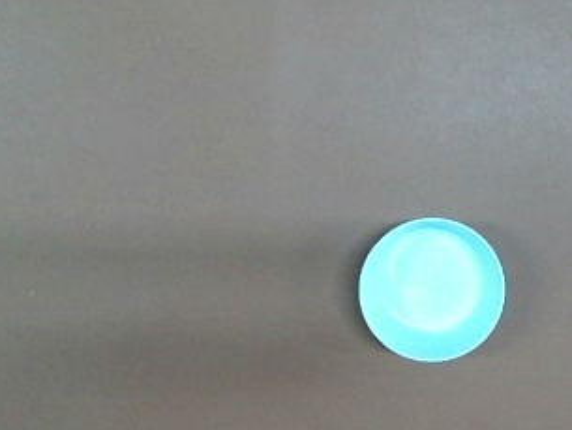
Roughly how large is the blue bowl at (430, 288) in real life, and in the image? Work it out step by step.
Real span ~ 12.4 cm
Edge pixels: (359, 290), (505, 290)
Span in the image = 505 - 359 = 146 px
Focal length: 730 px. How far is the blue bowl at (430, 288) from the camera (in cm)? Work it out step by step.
Depth = focal length * real span / span in the image = 730 * 12.4 / 146 = 62.0 cm
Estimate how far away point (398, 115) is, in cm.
61.5
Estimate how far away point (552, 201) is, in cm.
62.4
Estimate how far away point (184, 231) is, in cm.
63.6
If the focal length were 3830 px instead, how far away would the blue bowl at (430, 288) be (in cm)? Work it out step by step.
Depth = focal length * real span / span in the image = 3830 * 12.4 / 146 = 325.3 cm
